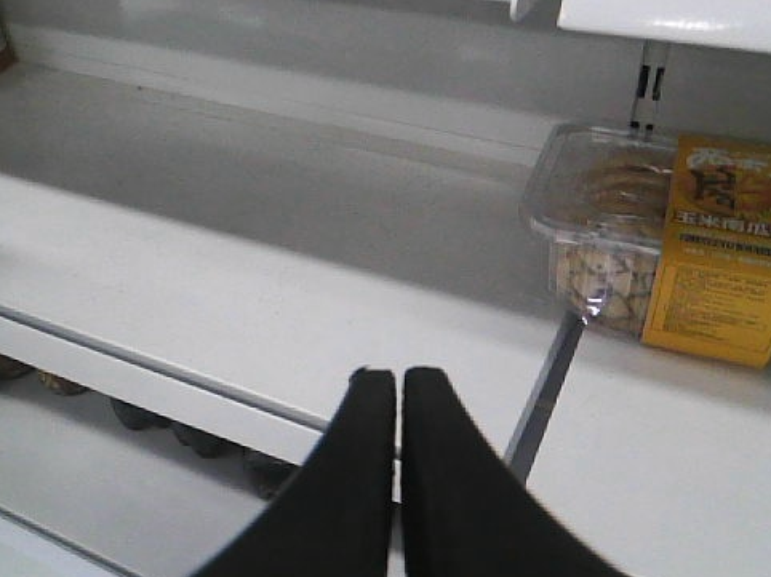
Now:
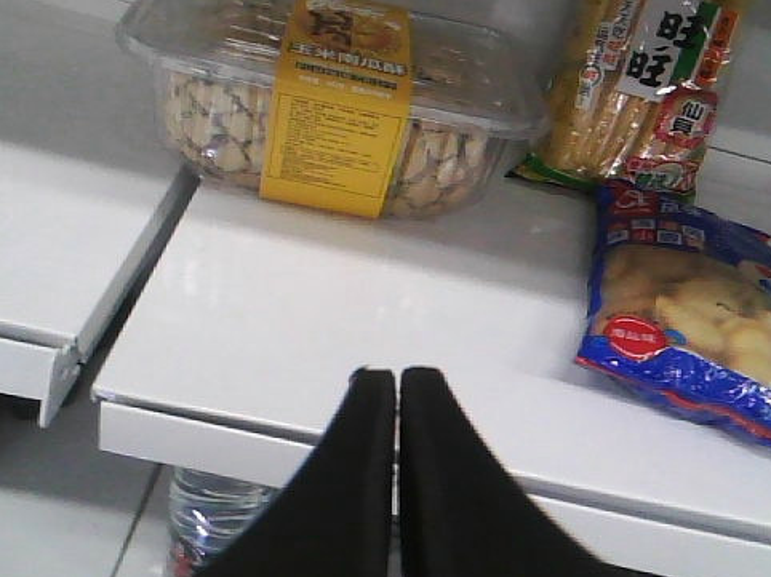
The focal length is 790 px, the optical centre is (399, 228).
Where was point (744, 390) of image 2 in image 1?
out of view
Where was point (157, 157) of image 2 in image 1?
[546, 300]
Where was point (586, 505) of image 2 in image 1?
out of view
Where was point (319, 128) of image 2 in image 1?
[703, 292]
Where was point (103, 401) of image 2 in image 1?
hidden
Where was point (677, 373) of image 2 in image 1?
out of view
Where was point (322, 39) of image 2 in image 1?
[705, 203]
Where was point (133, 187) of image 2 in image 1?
[530, 331]
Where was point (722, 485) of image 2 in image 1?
out of view
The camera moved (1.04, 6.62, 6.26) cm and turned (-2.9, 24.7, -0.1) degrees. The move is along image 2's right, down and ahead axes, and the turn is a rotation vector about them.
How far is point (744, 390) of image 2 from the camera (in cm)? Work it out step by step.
In image 1: out of view, so can't triangulate
Estimated depth ≈ 37.4 cm
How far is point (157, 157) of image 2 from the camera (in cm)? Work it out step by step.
In image 1: (546, 300)
Lens distortion: small
With the camera's turn undone = (546, 300) rotated by (2.9, -24.7, 0.1) degrees = (200, 260)
Disparity in y = 260 - 157 = 103 px
Pixels from centre = 260 - 228 = 32 px
Depth = (focal length · move down - pixels from centre · move ahead) / disparity = (790 · 6.62 - 32 · 6.26) / 103 = (5229.8 - 200.32) / 103 = 5029.48 / 103 = 48.8 cm
